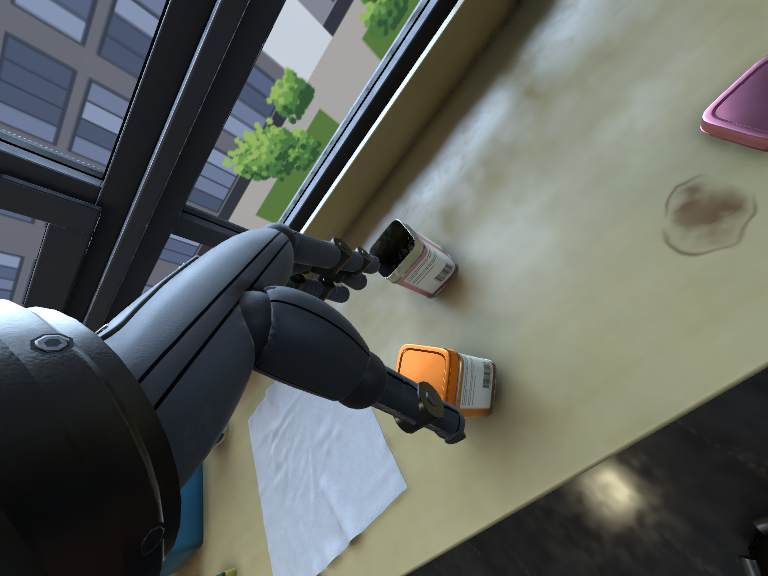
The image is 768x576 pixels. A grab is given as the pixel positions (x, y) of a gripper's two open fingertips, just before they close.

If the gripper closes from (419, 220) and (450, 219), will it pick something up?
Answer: No

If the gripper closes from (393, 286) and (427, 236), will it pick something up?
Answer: Yes

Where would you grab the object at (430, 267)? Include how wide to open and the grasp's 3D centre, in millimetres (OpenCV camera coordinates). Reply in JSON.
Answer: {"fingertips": [[396, 289], [429, 238]], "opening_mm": 89, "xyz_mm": [42, -35, 441]}

